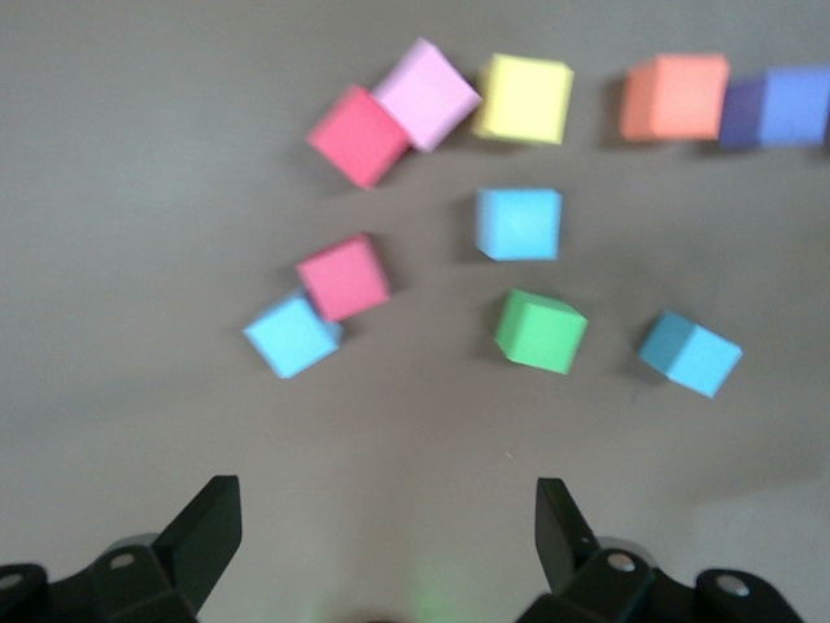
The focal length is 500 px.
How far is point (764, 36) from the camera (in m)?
0.488
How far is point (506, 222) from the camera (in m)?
0.458
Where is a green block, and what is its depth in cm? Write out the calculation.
Location: (540, 331)
Opposite edges: (501, 320), (578, 344)
Span in the image = sqrt((578 - 501)**2 + (344 - 320)**2) = 81 px
Actual span ~ 8.2 cm
Depth = focal length * actual span / span in the image = 500 * 8.2 / 81 = 50.6 cm
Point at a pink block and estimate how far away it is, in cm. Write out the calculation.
Location: (424, 94)
Opposite edges: (397, 121), (452, 68)
Span in the image = sqrt((452 - 397)**2 + (121 - 68)**2) = 76 px
Actual span ~ 6.3 cm
Depth = focal length * actual span / span in the image = 500 * 6.3 / 76 = 41.4 cm
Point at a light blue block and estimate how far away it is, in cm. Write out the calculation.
Location: (516, 217)
Opposite edges: (477, 224), (559, 224)
Span in the image = 559 - 477 = 82 px
Actual span ~ 7.9 cm
Depth = focal length * actual span / span in the image = 500 * 7.9 / 82 = 48.2 cm
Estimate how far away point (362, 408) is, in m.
0.563
